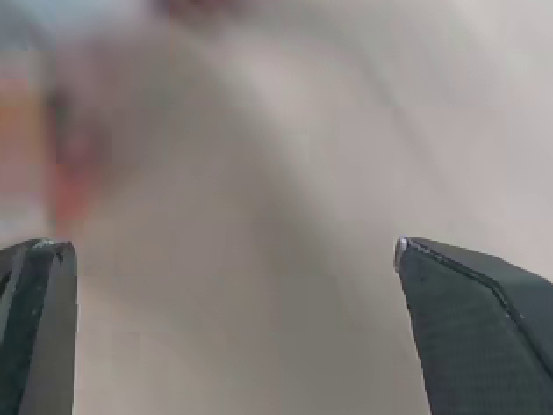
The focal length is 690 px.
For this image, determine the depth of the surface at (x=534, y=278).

84 mm

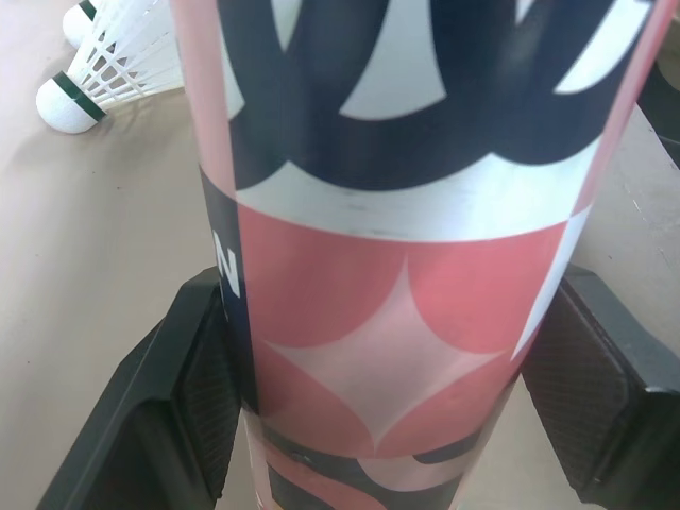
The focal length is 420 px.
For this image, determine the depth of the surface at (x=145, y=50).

195 mm

